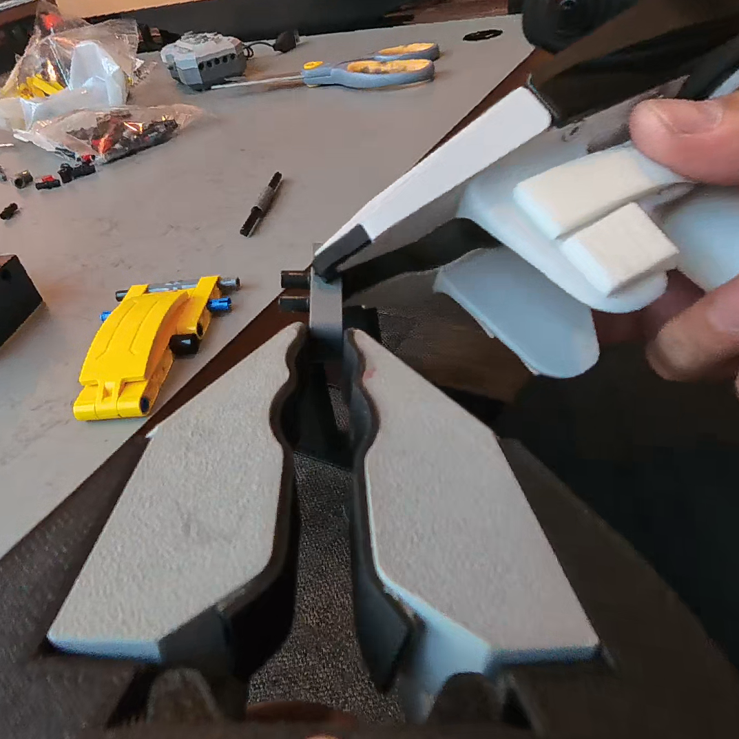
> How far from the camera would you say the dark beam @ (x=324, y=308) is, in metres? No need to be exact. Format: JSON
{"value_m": 0.14}
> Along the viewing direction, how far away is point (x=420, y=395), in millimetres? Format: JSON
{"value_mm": 107}
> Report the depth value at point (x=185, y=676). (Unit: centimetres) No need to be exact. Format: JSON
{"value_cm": 6}
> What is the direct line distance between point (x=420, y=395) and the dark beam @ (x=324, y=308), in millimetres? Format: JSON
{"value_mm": 42}
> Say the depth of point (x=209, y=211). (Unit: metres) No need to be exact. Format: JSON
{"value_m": 0.30}
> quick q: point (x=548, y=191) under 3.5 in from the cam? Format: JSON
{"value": false}
